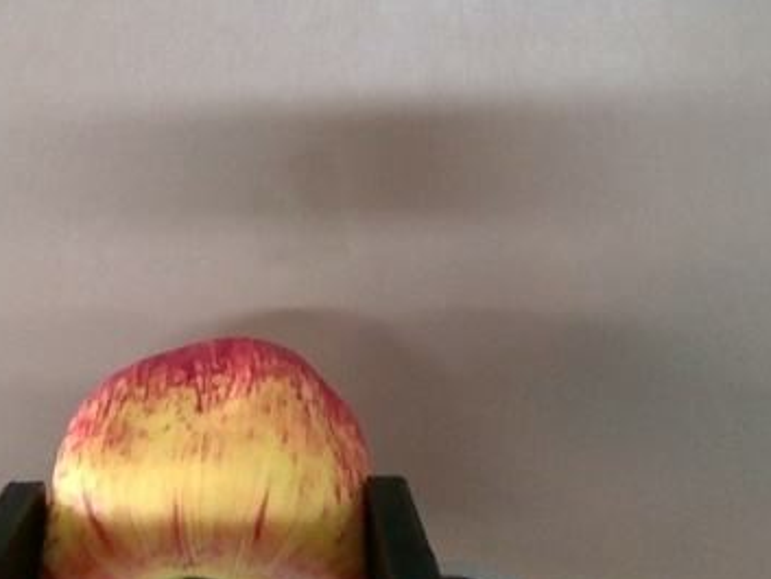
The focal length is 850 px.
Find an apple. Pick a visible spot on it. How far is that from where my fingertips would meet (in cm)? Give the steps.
Where the fingertips would meet: at (207, 519), depth ≈ 16.4 cm
Apple: at (202, 566), depth ≈ 13.9 cm
Ahead = object depth - fingertip depth = 13.9 - 16.4 = -2.5 cm
Right of the fingertips ≈ 0.1 cm
Down from the fingertips ≈ -0.2 cm
Total distance = sqrt(ahead^2 + right^2 + down^2) = sqrt((-2.5)^2 + 0.1^2 + (-0.2)^2) = 2.5 cm
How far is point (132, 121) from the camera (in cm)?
22.2
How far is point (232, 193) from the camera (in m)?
0.221
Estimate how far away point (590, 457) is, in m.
0.218
